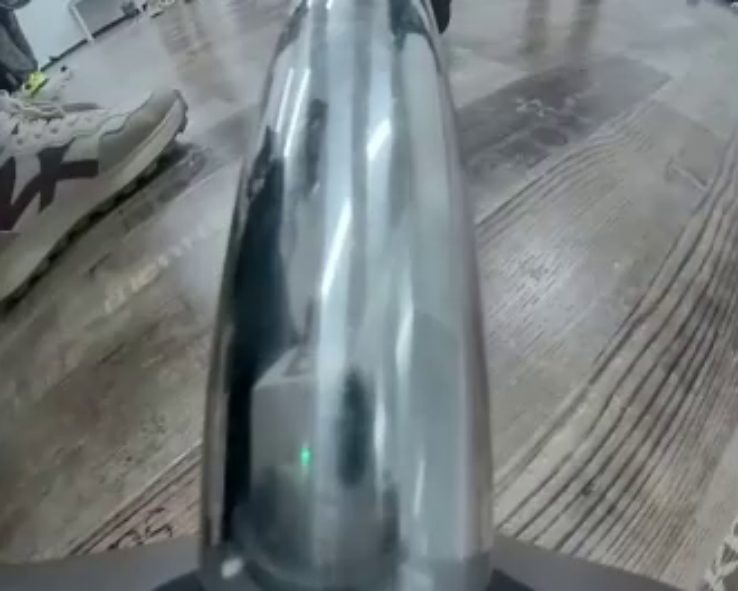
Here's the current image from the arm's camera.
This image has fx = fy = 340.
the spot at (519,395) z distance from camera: 5.5 in
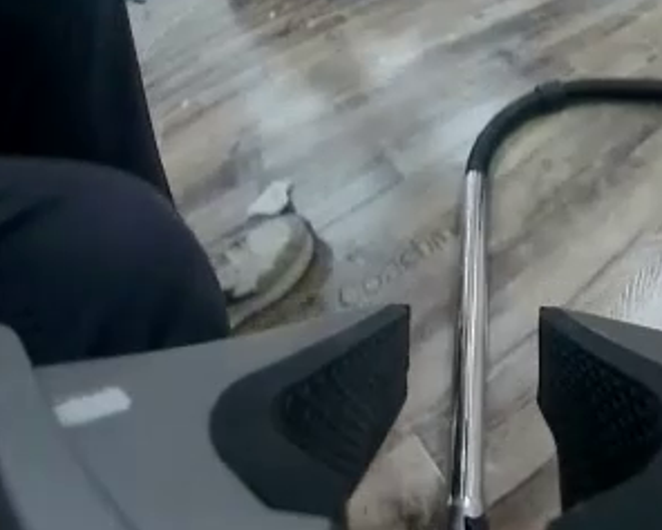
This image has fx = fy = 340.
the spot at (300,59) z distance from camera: 33.7 in
